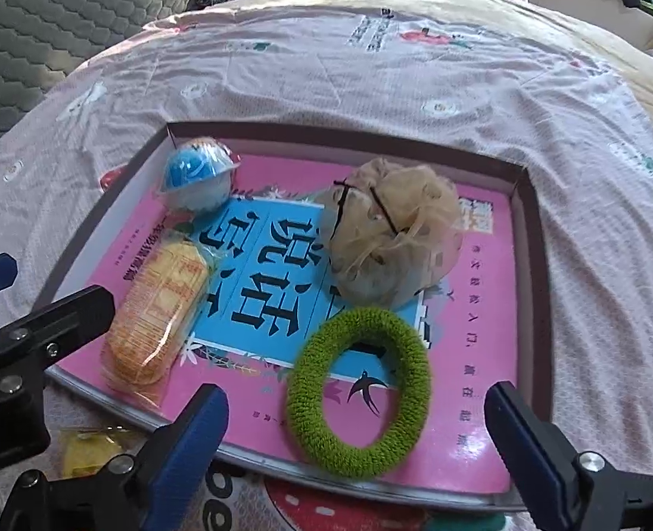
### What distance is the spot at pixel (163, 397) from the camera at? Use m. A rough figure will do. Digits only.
0.18

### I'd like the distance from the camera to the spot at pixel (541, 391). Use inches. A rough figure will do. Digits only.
6

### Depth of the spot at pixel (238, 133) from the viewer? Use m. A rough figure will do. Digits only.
0.29

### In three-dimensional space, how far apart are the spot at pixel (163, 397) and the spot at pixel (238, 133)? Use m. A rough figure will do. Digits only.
0.21

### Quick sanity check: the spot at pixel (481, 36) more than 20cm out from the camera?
Yes.

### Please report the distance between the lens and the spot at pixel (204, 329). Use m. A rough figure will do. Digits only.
0.20

